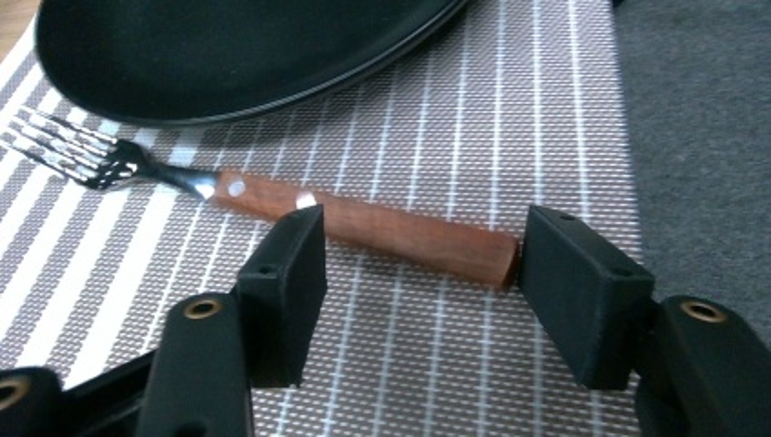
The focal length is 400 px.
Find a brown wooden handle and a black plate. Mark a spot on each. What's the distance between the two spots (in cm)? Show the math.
Brown wooden handle: at (471, 252), depth ≈ 10.7 cm
Black plate: at (162, 62), depth ≈ 16.9 cm
Offset across the image ≈ 14.2 cm
Depth offset = 16.9 − 10.7 = 6.2 cm
Distance = √(offset across the image² + depth offset²) = √(14.2² + 6.2²) = 15.5 cm
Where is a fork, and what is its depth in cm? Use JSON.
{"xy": [100, 159], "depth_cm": 16.4}
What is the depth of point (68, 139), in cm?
17.6
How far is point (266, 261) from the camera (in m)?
0.070
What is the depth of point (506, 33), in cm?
15.0
